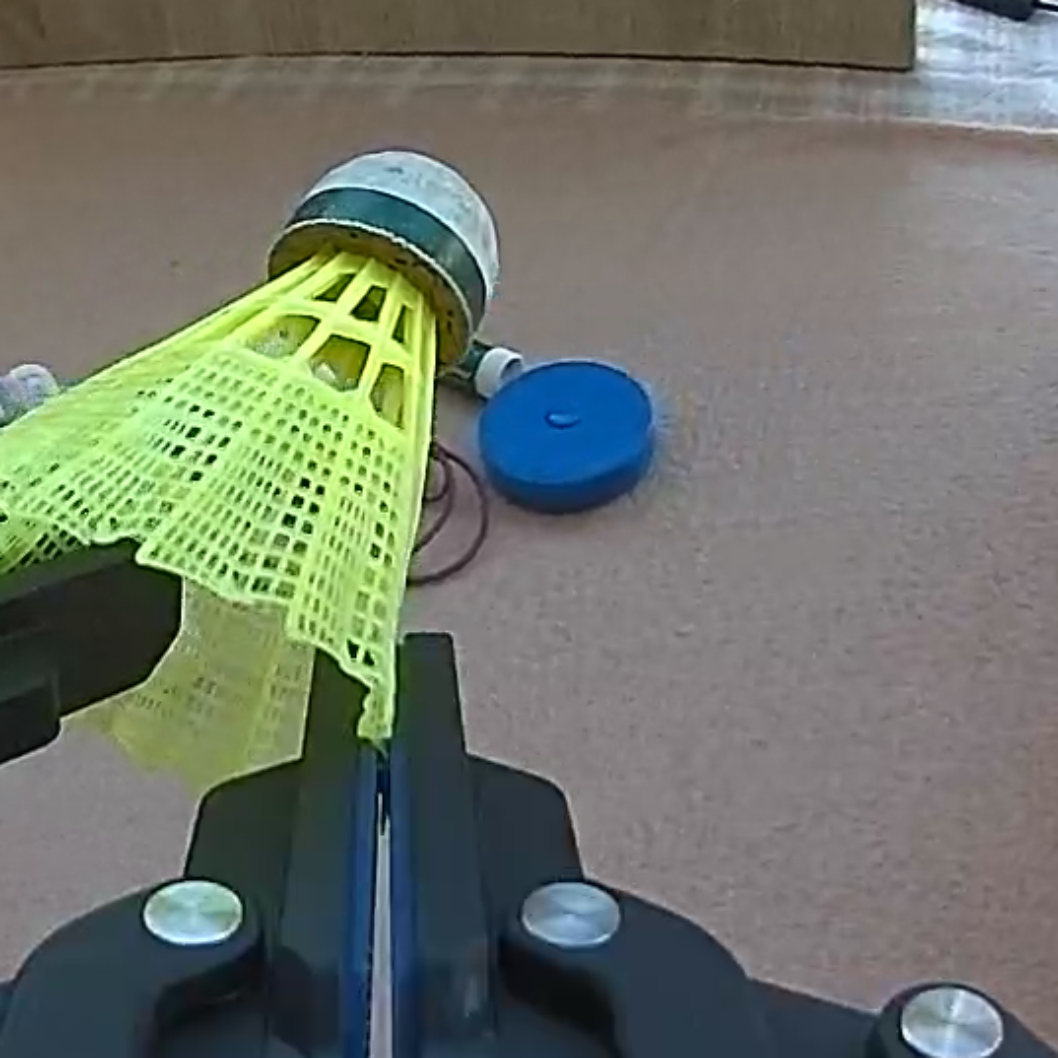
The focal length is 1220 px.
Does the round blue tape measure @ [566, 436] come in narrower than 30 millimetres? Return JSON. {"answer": false}
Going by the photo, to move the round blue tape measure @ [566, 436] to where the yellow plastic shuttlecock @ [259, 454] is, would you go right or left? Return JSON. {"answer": "left"}
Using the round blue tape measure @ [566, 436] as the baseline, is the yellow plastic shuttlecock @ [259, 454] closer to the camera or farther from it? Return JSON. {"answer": "closer"}
